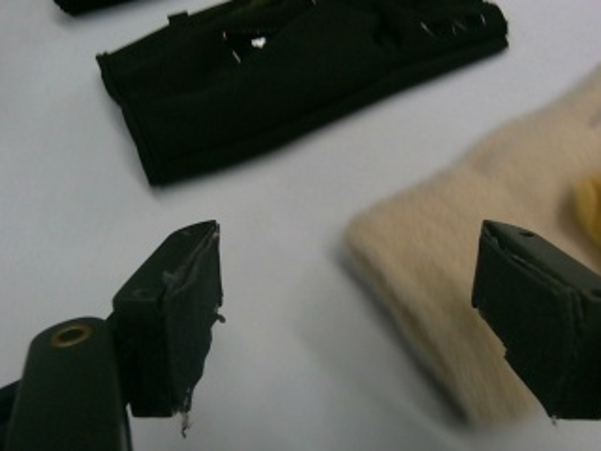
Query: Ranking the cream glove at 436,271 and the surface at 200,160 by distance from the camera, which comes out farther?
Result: Looks like the surface at 200,160.
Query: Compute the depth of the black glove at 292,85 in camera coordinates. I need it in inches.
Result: It's 6.5 inches away.
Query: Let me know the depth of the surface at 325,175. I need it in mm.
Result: Maybe 164 millimeters.
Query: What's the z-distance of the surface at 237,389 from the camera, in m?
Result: About 0.125 meters.
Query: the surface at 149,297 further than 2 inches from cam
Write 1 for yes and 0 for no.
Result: 1
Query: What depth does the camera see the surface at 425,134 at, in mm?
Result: Depth: 173 millimeters.
